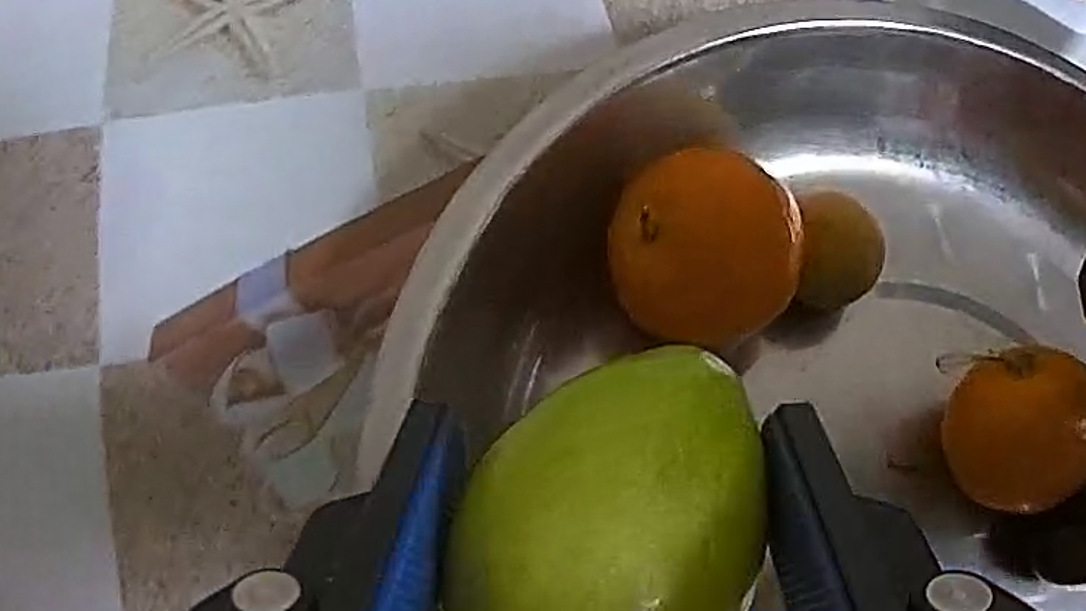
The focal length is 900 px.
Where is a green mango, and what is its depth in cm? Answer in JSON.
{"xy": [608, 537], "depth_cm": 9.4}
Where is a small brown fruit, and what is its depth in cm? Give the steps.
Pixel: (840, 250)
Opposite edges: (838, 310), (843, 192)
Size in pixels = √((843 − 838)² + (310 − 192)²) = 118 px
Real size ≈ 2.6 cm
Depth = focal length × real size / size in pixels = 900 × 2.6 / 118 = 19.8 cm
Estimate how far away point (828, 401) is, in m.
0.190
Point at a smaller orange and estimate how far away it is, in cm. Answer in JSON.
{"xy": [1026, 427], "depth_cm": 16.0}
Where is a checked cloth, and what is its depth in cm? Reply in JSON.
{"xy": [0, 95], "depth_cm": 19.3}
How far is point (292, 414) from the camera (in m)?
0.170
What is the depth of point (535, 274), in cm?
17.7
